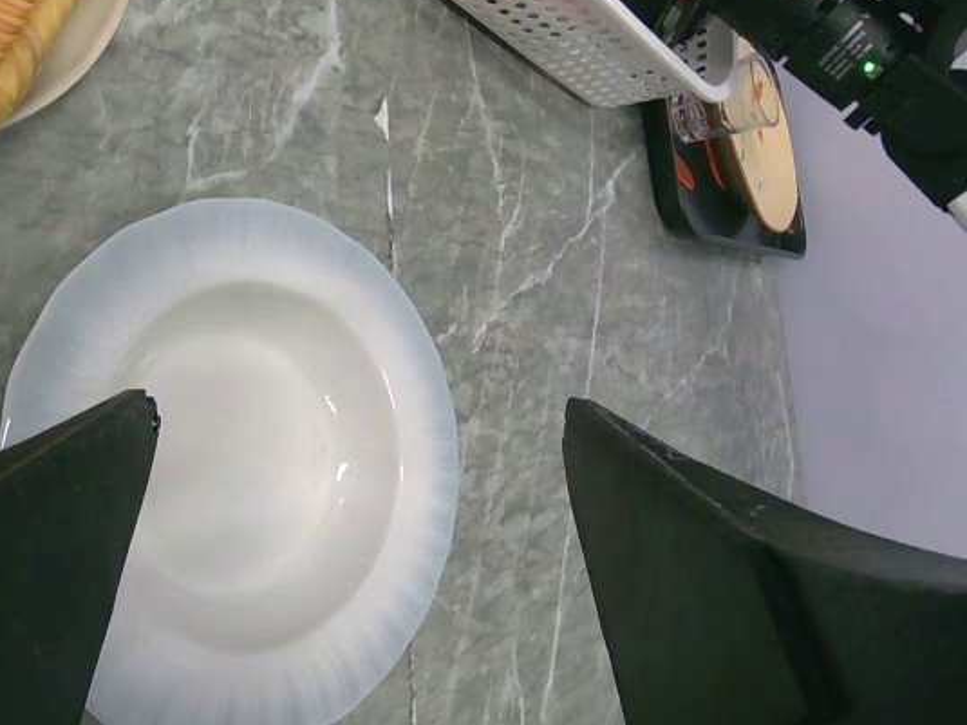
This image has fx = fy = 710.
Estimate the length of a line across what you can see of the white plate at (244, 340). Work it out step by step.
Real size ≈ 17.7 cm
Opposite edges: (154, 215), (328, 723)
Apparent size = √((328 − 154)² + (723 − 215)²) = 537 px
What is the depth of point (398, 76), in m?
0.371
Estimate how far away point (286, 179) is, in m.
0.309
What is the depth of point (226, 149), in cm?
28.9
